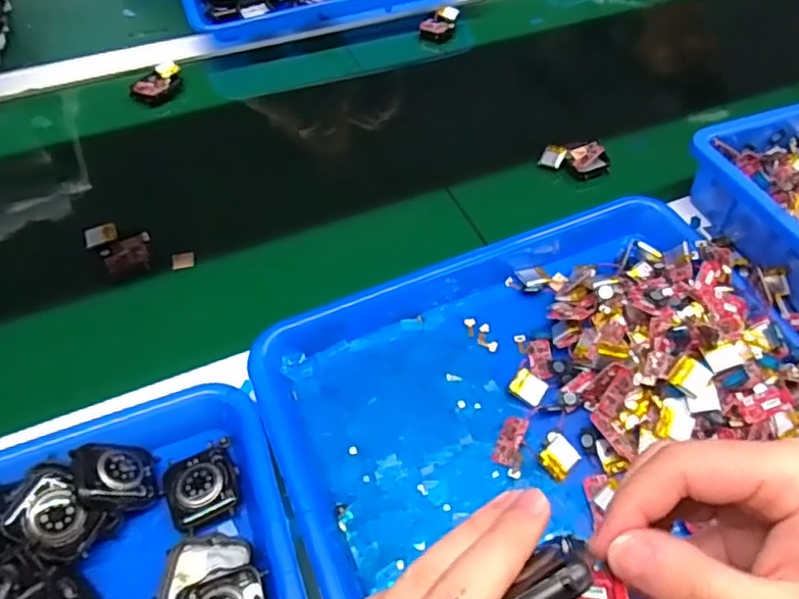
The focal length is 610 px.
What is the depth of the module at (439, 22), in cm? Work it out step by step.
Endpoints: (419, 24), (456, 24)
Actual size ~ 4.3 cm
Size in the image = 456 - 419 = 37 px
Distance from the camera = focal length * actual size / size in the image = 610 * 4.3 / 37 = 70.9 cm
